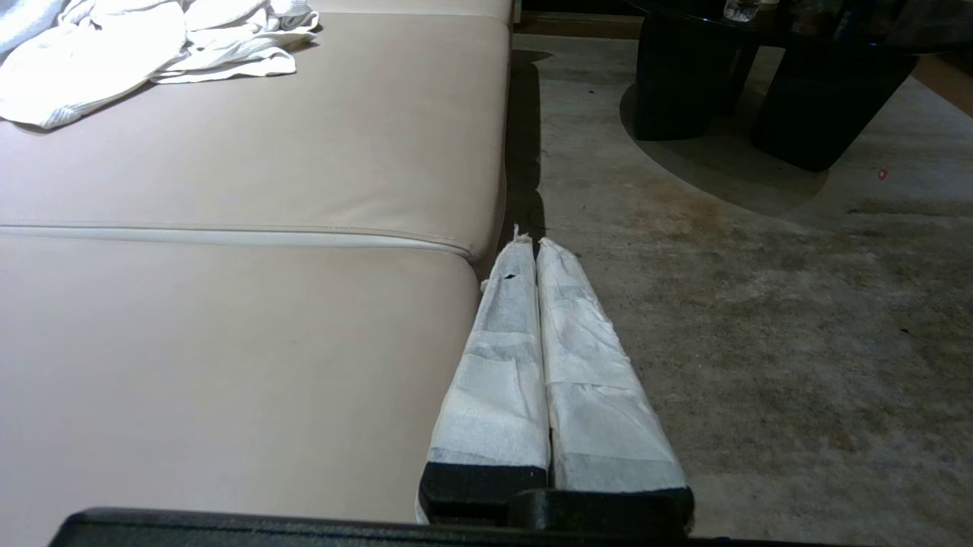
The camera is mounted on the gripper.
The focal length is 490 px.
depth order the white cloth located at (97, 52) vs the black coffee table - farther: the black coffee table
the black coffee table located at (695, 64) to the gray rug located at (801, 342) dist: 79.0 cm
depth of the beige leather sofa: 42.9 cm
